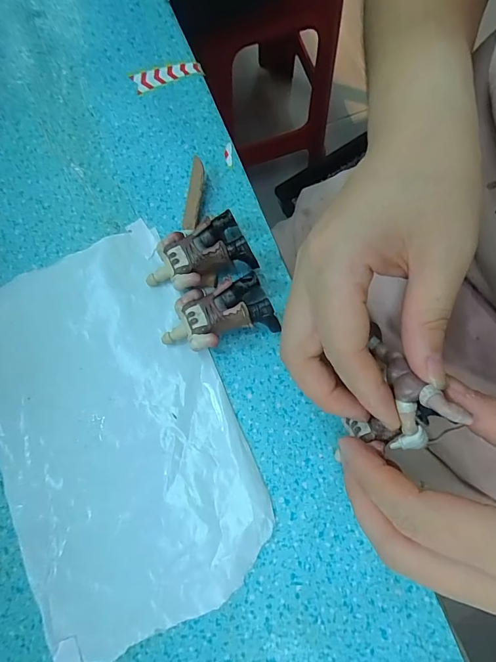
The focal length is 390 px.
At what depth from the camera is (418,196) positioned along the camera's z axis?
0.472 feet

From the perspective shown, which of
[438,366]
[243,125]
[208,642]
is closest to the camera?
[438,366]

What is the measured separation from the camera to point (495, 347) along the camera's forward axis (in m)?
0.253

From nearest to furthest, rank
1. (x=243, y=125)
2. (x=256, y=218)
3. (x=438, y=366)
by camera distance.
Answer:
(x=438, y=366)
(x=256, y=218)
(x=243, y=125)

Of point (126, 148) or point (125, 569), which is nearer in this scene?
point (125, 569)

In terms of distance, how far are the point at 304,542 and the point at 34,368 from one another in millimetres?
167

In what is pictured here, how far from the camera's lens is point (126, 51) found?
25.8cm

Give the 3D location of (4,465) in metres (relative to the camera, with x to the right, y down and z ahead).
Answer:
(-0.124, 0.069, 0.196)

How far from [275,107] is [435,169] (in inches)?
45.25

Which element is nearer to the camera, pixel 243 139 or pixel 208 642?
pixel 208 642

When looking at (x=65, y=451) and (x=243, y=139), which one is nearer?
(x=65, y=451)

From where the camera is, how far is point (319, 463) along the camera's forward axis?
202mm

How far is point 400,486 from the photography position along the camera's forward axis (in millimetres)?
150

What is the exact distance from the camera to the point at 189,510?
191 mm

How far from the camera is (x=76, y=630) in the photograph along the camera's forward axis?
17.8 centimetres

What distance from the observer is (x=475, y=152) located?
0.147 meters

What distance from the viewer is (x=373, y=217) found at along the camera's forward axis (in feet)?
0.477

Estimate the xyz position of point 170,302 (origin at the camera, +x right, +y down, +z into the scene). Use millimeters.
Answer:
(-43, -16, 218)

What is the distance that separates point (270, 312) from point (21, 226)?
0.158m

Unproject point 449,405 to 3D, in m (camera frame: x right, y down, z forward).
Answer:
(0.080, 0.030, 0.153)

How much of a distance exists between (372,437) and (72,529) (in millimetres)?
153

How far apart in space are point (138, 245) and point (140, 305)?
1.47 inches

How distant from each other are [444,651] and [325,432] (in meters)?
0.111
